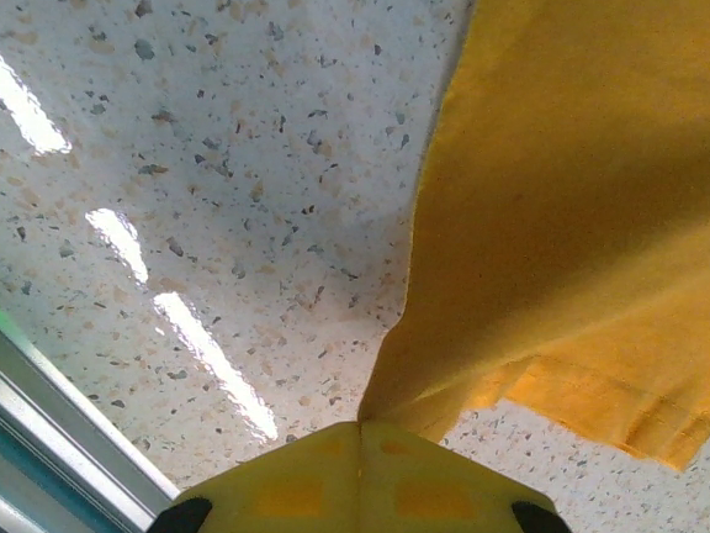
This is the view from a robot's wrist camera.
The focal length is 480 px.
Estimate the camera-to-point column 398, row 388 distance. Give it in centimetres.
12.0
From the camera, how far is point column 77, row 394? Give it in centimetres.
11.9
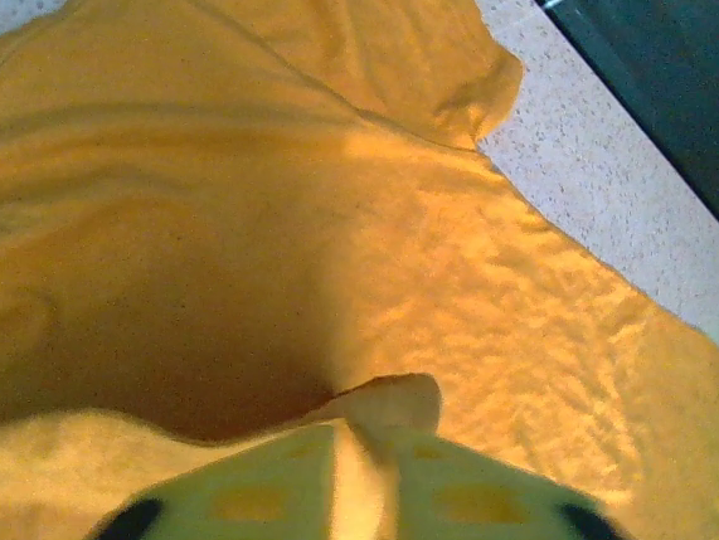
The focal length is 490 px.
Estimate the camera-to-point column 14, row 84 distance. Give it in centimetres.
18.0
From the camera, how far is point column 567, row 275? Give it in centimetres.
34.7
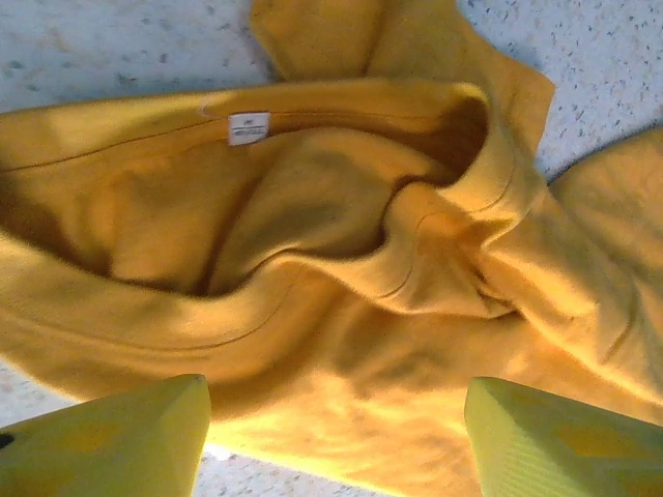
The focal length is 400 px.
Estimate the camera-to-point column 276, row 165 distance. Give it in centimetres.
14.3
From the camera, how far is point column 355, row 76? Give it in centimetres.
15.8
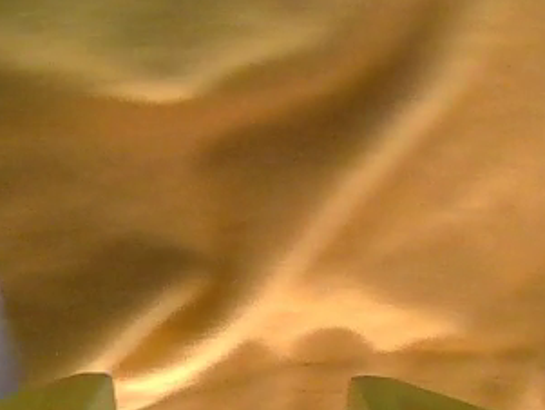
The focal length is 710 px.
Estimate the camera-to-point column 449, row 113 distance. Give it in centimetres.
14.8
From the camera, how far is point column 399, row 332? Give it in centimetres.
17.7
